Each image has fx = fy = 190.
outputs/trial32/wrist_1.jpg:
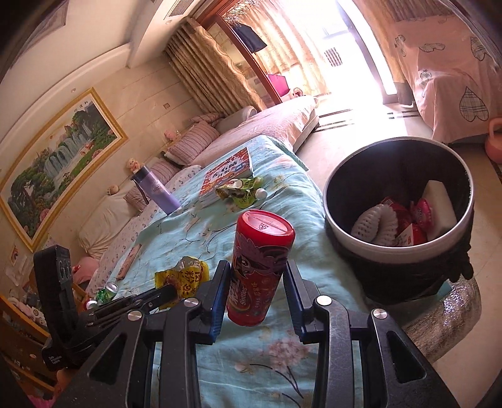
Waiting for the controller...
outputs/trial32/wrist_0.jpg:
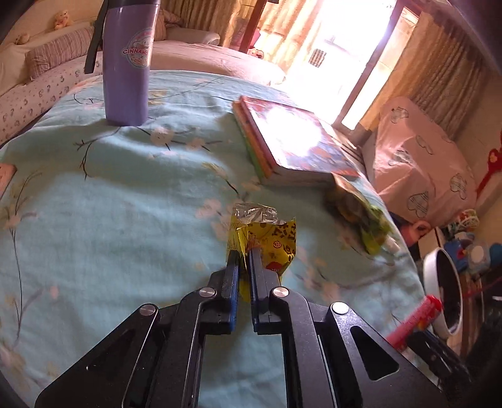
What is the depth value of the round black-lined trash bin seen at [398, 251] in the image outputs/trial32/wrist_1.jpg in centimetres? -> 12.6
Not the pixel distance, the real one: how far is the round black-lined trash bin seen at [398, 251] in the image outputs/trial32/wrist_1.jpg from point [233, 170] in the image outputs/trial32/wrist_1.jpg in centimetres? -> 43.5
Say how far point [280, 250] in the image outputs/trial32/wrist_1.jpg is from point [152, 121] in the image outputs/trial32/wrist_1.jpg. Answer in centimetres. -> 297.0
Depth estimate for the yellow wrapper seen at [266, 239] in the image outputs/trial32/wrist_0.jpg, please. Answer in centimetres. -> 12.8
